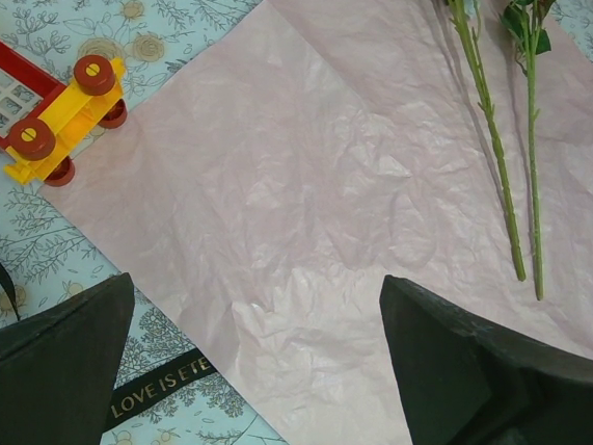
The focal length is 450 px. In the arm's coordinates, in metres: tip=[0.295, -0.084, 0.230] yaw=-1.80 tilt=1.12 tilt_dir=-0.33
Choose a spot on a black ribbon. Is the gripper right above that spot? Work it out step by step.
Black ribbon: at (158, 382)
Going straight down, the gripper lands at: (199, 318)
Error right in the picture ≈ -0.029 m
Error up in the picture ≈ -0.048 m
Picture right, in the arm's axes = (cos(yaw), sin(yaw)) = (cos(-1.80), sin(-1.80)) = (-0.227, -0.974)
Picture up, in the arm's axes = (-sin(yaw), cos(yaw)) = (0.974, -0.227)
Move = error right · picture right + error up · picture up = -0.029 · (-0.227, -0.974) + (-0.048) · (0.974, -0.227) = (-0.040, 0.039) m
Goal = tip + move = (0.295, -0.084) + (-0.040, 0.039) = (0.255, -0.045) m
Distance to move = √((-0.040)² + 0.039²) = 0.056 m
Lined up (within 0.02 m)? 0.056 ≥ 0.02, so no
